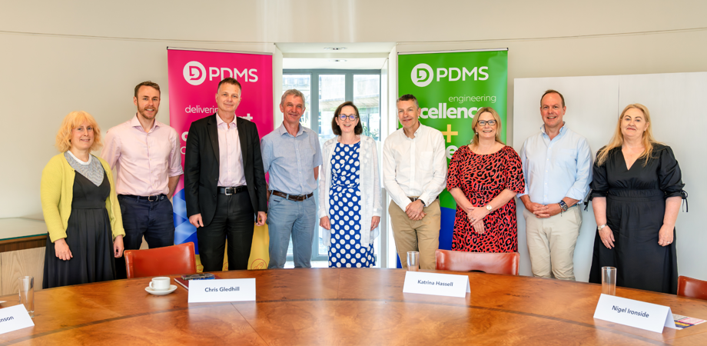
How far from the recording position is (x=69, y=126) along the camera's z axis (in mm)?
2750

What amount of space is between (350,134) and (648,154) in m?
2.27

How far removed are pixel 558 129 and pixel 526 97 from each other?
58 centimetres

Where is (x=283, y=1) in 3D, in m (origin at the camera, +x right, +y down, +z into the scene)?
(-0.74, -1.81, 4.58)

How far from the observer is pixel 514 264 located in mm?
2348

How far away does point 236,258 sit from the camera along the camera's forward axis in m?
3.55

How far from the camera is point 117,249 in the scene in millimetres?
2998

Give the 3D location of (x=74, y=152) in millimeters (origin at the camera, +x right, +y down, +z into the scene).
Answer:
(-1798, -131, 2801)

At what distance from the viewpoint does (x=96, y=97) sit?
442 centimetres

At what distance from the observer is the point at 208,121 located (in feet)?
11.5

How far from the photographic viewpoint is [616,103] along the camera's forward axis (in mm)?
4023

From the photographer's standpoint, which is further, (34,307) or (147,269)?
(147,269)

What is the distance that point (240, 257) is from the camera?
3.54 metres

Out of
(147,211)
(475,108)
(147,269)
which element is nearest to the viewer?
(147,269)

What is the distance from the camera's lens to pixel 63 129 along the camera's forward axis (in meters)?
2.75

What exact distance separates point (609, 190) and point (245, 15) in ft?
12.5

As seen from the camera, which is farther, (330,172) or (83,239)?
(330,172)

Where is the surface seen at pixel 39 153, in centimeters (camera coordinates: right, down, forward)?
(-314, -20, 434)

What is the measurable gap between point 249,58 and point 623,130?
3.42 m

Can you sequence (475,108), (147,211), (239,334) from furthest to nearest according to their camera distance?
(475,108)
(147,211)
(239,334)

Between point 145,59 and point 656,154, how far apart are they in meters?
4.71

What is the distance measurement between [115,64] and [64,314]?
351 centimetres
